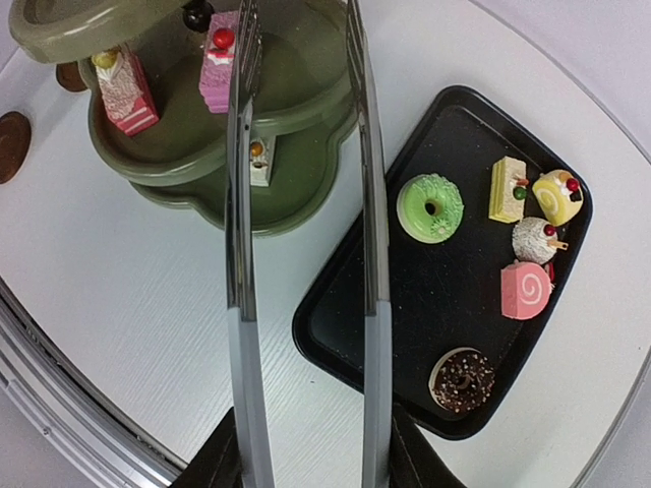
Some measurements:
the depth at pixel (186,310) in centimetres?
~34.3 cm
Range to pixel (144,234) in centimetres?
~34.9 cm
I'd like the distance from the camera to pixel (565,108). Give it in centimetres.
~37.5 cm
